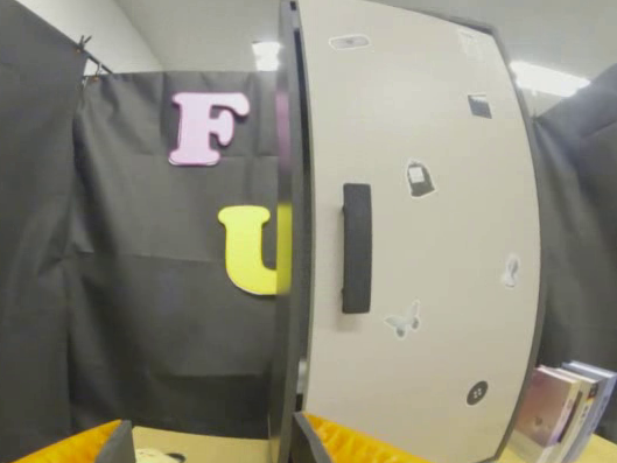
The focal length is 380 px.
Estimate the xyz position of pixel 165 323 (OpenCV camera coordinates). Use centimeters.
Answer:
(-44.7, 34.2, 109.9)

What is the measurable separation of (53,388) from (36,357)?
0.16m

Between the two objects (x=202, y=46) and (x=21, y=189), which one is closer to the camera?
(x=21, y=189)

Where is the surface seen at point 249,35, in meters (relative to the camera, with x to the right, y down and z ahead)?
(-0.399, -1.888, 2.751)

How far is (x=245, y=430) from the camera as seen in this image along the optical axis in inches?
43.09

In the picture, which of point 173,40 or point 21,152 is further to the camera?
point 173,40

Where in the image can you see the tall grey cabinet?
[418, 245]

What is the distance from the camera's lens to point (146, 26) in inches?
98.70

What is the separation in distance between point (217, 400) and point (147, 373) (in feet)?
0.83

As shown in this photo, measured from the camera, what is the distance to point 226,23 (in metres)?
2.59

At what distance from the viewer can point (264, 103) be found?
1392 mm

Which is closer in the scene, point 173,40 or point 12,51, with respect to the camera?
point 12,51

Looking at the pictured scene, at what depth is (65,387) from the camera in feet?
3.20

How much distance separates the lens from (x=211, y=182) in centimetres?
125.4

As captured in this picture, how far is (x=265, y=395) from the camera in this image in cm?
113.0

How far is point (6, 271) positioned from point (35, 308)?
6.64 inches

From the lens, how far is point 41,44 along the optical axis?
967 mm

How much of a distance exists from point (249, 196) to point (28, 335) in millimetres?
914
